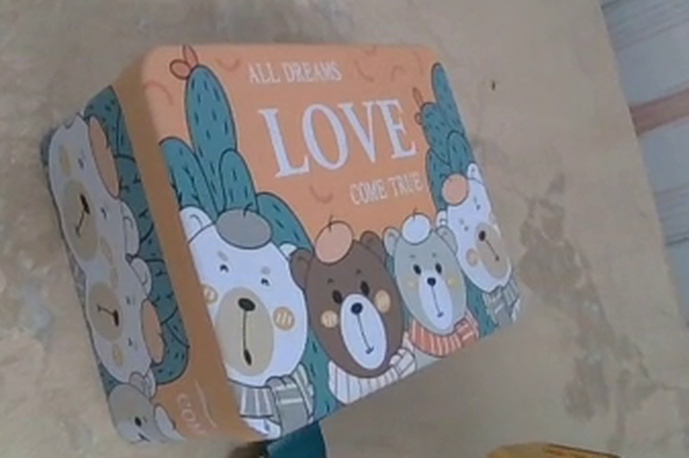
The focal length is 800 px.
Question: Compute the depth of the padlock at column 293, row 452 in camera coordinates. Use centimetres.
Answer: The padlock at column 293, row 452 sits about 32.4 centimetres away.

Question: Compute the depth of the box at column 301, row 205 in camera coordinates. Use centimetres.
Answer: The box at column 301, row 205 sits about 28.0 centimetres away.

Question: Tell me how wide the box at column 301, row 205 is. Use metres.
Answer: Looks like 0.128 metres.

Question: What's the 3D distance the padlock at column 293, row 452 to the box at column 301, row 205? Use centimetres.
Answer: I get 10.9 centimetres.

